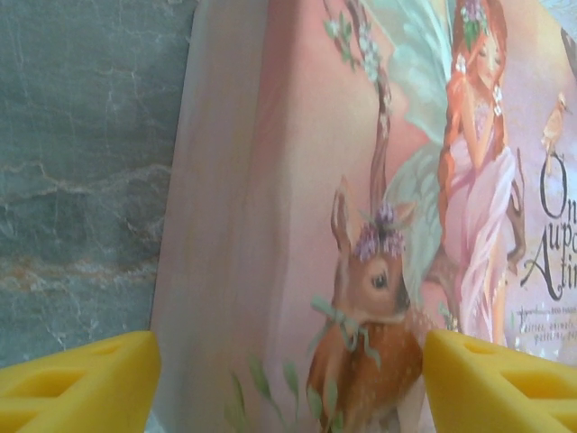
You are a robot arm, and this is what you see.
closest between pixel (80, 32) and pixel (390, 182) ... Pixel (390, 182)
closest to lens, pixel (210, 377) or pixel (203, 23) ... Pixel (210, 377)
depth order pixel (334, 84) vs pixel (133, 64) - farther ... Pixel (133, 64)
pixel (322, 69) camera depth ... 7.6 centimeters
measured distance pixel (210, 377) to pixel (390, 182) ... 6.3 centimeters
